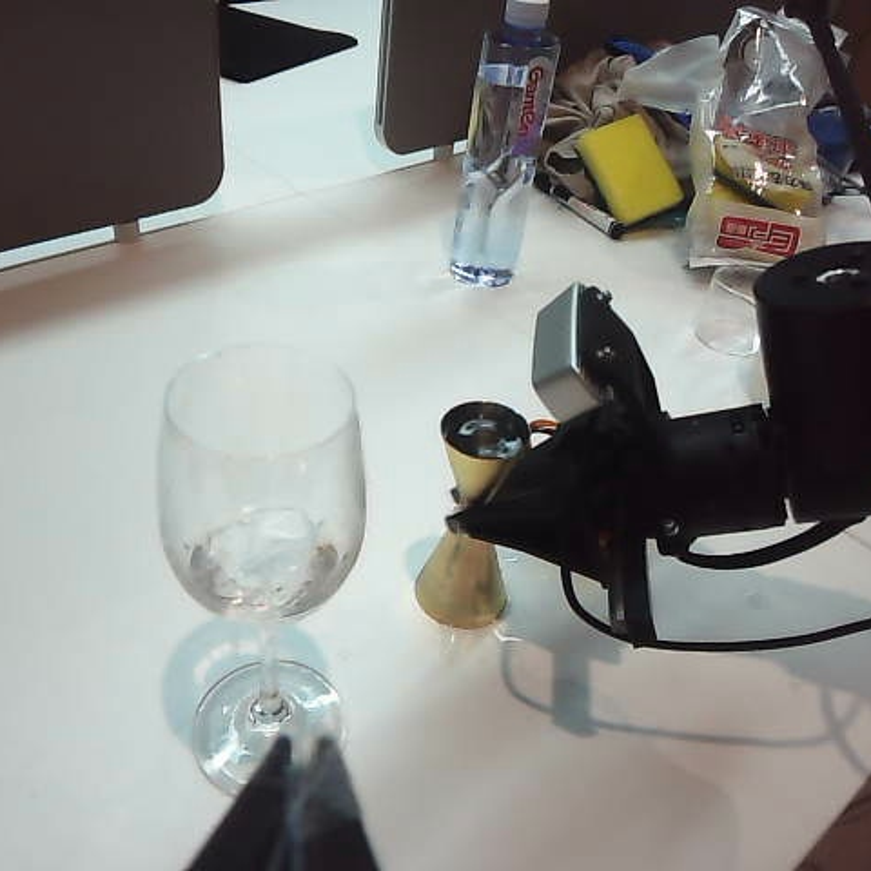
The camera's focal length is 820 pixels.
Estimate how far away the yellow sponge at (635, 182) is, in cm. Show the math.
Physical size ≈ 10.2 cm
Endpoints: (607, 126), (652, 215)
Size in the image = sqrt((652 - 607)^2 + (215 - 126)^2) = 100 px
Distance from the camera = focal length * physical size / size in the image = 820 * 10.2 / 100 = 83.6 cm
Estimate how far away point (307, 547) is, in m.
0.283
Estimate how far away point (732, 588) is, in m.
0.492
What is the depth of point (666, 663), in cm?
44.8
